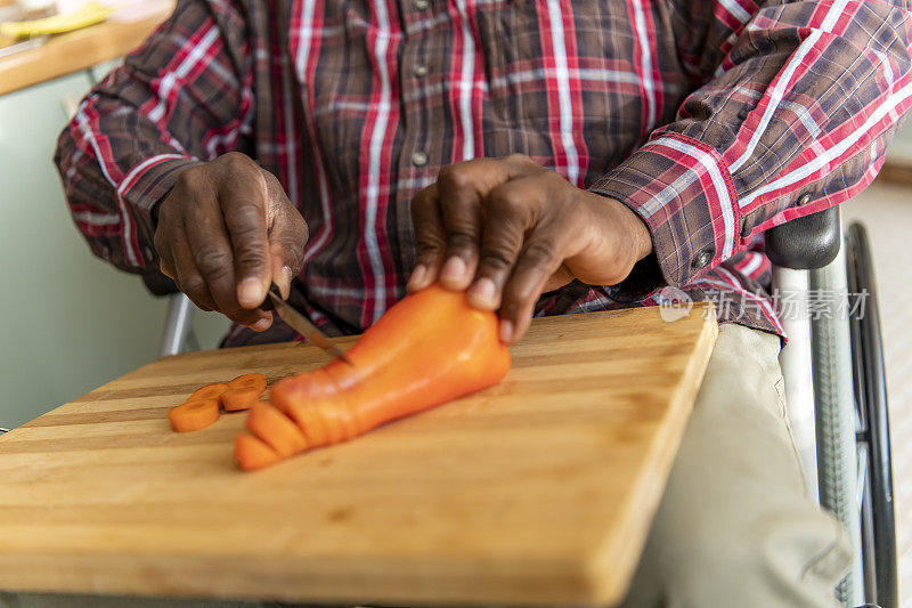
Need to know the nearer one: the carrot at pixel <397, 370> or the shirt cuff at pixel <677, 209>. carrot
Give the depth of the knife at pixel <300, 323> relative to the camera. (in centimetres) 66.6
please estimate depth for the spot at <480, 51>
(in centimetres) 84.9
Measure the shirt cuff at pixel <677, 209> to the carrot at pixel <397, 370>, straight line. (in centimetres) 19.1
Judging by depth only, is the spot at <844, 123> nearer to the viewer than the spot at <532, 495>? No.
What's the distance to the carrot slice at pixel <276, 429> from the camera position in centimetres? 59.0
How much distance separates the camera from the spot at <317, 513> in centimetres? 54.3
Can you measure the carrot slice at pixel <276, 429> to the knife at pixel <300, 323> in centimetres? 8.9
